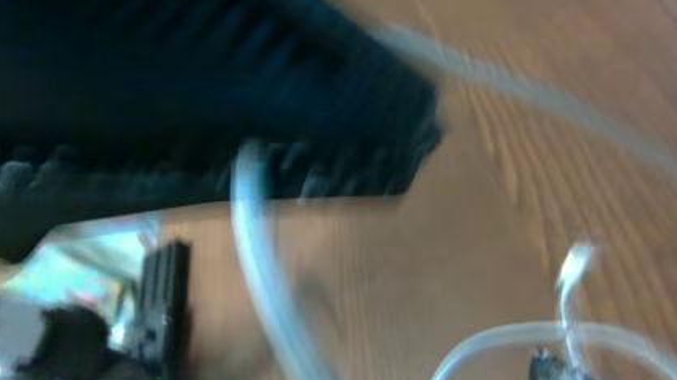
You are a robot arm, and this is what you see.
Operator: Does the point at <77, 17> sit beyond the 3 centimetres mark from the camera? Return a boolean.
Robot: true
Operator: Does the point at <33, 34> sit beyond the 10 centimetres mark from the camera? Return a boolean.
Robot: false
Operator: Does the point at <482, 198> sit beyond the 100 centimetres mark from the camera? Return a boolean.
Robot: false
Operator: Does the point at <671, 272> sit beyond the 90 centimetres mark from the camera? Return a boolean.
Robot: false
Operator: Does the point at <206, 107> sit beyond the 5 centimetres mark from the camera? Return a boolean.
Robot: true
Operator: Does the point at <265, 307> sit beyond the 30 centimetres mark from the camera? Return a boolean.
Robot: true
